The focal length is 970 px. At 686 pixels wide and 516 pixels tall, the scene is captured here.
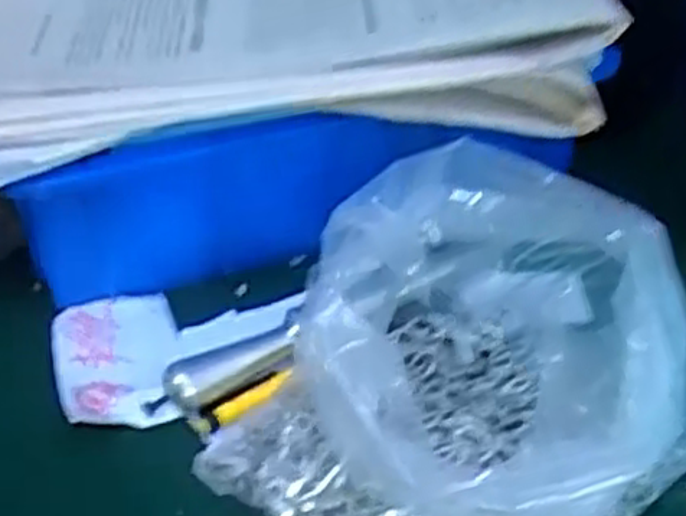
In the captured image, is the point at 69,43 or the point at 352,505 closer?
the point at 352,505

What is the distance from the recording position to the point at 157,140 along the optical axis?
0.399 m

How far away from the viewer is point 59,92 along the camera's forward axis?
0.394m

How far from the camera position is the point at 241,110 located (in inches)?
15.60

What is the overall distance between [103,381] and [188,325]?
46 millimetres

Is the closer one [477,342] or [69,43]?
[477,342]

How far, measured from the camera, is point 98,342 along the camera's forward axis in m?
0.433

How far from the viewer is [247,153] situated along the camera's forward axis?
0.417 meters

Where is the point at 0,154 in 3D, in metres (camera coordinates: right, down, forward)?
(-0.137, -0.041, 0.391)

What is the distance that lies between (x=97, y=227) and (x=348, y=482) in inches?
6.28

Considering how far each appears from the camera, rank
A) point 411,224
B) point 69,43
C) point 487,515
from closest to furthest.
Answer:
point 487,515 → point 411,224 → point 69,43

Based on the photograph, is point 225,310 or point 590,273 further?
point 225,310

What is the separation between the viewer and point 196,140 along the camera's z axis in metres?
0.404

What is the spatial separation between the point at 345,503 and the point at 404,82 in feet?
0.553

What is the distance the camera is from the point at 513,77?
387 mm

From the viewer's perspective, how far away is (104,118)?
38.8 cm

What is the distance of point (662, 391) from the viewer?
37.0 cm

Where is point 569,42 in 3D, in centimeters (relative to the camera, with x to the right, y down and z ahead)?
(9.1, -8.7, 39.2)

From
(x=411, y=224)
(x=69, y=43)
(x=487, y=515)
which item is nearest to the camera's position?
(x=487, y=515)

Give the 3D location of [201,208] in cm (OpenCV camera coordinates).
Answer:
(-6.3, -2.2, 43.5)

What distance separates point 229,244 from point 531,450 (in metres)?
0.179

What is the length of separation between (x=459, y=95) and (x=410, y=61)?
0.080ft
